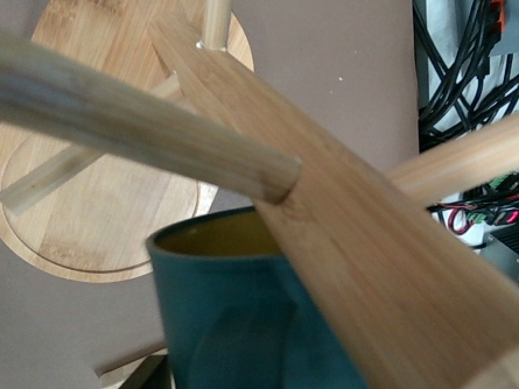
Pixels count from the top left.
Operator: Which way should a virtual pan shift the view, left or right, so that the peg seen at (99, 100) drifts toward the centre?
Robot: left
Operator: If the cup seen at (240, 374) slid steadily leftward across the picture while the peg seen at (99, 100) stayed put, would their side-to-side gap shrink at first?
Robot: yes
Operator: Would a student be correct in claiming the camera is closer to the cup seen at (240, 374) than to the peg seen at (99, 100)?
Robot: no
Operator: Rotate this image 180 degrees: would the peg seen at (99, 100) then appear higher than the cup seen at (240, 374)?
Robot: no
